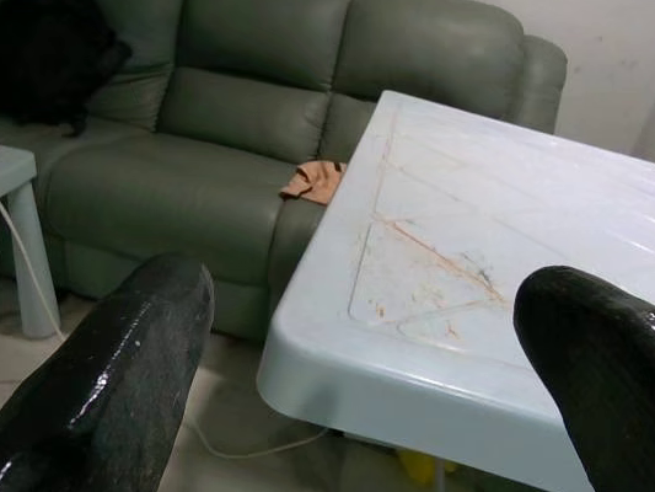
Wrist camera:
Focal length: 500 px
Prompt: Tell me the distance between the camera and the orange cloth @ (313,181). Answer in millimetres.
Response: About 1152 millimetres

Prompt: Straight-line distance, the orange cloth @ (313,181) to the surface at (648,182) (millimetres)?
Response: About 662 millimetres

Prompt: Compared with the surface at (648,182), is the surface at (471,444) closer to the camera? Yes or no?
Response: Yes

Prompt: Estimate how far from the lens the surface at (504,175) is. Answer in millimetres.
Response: About 588 millimetres

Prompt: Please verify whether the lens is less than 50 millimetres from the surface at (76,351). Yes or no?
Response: No

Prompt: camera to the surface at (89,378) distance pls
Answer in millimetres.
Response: About 61 millimetres

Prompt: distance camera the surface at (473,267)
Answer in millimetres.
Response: About 350 millimetres

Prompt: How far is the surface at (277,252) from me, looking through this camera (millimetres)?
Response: About 1037 millimetres

